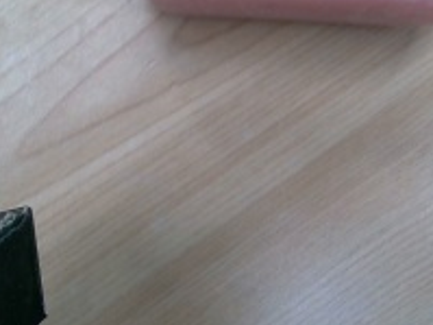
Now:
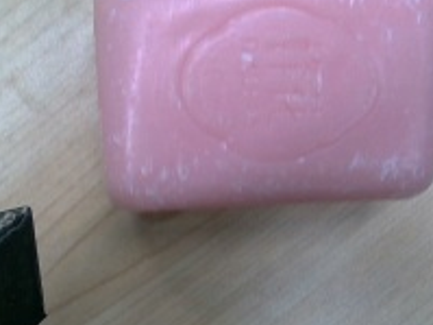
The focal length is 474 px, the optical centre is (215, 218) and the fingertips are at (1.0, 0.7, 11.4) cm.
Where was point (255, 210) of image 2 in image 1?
[304, 34]
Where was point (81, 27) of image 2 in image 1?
out of view
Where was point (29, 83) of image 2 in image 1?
out of view
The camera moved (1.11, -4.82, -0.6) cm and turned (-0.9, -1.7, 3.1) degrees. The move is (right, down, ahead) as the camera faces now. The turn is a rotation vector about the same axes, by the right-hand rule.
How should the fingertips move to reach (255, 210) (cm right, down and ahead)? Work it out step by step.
Match in image 1: (304, 34)
Lens distortion: small
With the camera's turn undone = (304, 34) rotated by (0.9, 1.7, -3.1) degrees = (309, 19)
Shift in y = 19 - 210 = -191 px
Pixels from centre = 19 - 218 = -199 px
Depth = (focal length * move down - pixels from centre * move ahead) / shift = (474 * (-4.82) - (-199) * (-0.6)) / (-191) = (-2284.68 - 119.4) / (-191) = -2404.08 / (-191) = 12.6 cm
Right of the camera = (x - centre x) * depth / focal length = (255 - 215) * 12.6 / 474 = 1.1 cm
Down from the camera = (y - centre y) * depth / focal length = (210 - 218) * 12.6 / 474 = -0.2 cm
From the fingertips = (right, down, depth) - fingertips = (1.1, -0.2, 12.6) - (1.0, 0.7, 11.4) = (0.1, -0.9, 1.2) cm
Would closing now pinch that exact spot? maybe
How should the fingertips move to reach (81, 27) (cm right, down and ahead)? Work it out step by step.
Match in image 1: out of view, so can't triangulate
Depth by eye ≈ 11.9 cm
Right of the camera = (x - centre x) * depth / focal length = (81 - 215) * 11.9 / 474 = -3.4 cm
Down from the camera = (y - centre y) * depth / focal length = (27 - 218) * 11.9 / 474 = -4.8 cm
From the fingertips = (right, down, depth) - fingertips = (-3.4, -4.8, 11.9) - (1.0, 0.7, 11.4) = (-4.4, -5.5, 0.5) cm
Would closing now pinch that exact spot? no
